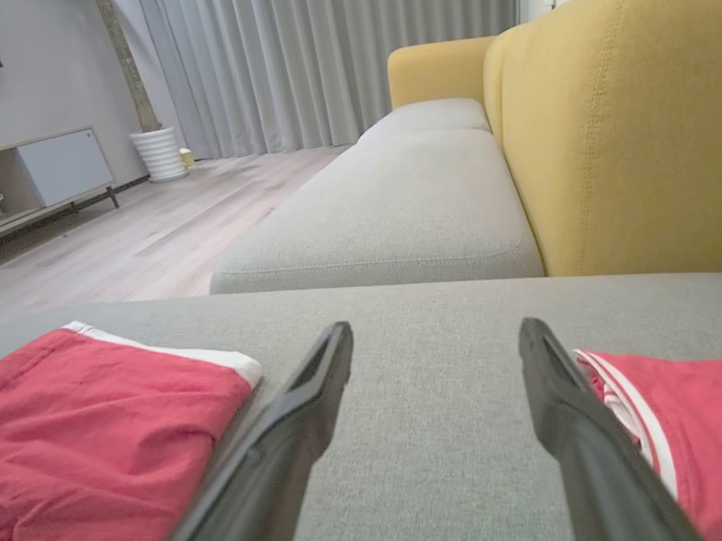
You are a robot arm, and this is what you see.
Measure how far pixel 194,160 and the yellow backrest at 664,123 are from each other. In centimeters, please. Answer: 393 cm
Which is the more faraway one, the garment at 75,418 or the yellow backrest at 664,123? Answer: the yellow backrest
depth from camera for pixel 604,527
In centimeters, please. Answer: 5 cm
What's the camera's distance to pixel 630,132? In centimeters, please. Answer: 44 cm
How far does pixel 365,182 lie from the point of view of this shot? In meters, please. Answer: 0.95 m
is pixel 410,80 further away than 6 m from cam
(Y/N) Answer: N
